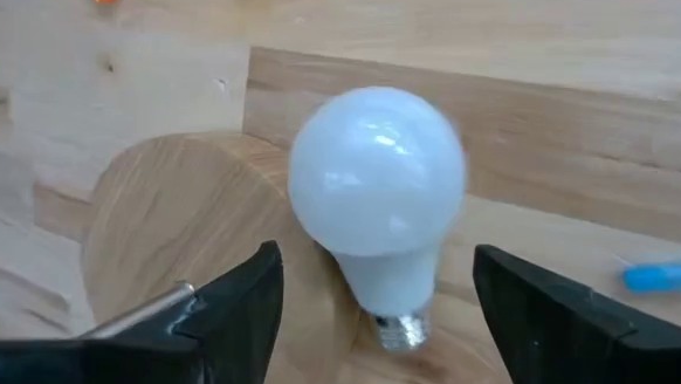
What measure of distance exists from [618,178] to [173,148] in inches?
6.58

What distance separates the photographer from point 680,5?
0.114 m

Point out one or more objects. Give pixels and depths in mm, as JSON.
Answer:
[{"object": "lightbulb", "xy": [377, 194], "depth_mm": 108}, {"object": "blue pen", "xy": [667, 274], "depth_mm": 122}]

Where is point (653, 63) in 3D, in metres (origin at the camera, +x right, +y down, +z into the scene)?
(0.099, -0.041, 0.118)

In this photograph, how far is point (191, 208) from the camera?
159 mm

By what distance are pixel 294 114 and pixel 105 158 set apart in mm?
127

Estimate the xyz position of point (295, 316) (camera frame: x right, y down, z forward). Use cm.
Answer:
(-1.7, 4.9, 14.7)

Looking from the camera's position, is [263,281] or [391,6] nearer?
[263,281]

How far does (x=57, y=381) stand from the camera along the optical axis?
0.036 m

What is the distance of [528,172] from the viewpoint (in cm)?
13.7

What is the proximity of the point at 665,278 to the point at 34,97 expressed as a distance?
0.330 m

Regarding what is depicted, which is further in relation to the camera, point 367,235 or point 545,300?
point 367,235

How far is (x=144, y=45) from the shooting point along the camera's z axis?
196mm

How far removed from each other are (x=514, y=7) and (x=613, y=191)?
0.072 m

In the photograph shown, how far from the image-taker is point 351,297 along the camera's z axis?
6.05 inches

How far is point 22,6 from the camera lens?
227mm

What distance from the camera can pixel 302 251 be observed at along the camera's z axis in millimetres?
142

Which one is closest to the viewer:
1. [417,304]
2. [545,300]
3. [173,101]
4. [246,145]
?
[545,300]
